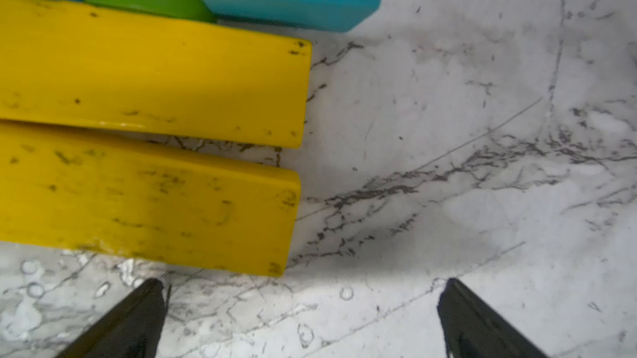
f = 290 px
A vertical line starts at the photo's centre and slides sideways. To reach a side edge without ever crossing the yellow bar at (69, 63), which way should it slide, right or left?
Right.
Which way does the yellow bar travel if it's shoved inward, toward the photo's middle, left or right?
Right.
